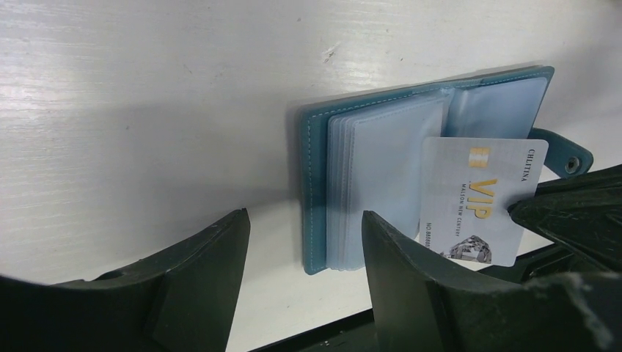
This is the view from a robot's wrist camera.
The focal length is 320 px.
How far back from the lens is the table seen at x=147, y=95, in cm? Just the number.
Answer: 10.8
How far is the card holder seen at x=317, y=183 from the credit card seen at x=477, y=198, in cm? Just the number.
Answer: 8.6
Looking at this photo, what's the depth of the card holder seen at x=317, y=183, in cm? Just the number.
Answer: 15.3
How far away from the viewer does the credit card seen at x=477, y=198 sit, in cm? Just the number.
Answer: 16.7
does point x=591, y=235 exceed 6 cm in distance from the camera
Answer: yep
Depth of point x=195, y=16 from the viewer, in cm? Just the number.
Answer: 10.2
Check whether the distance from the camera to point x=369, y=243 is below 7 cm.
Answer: nope
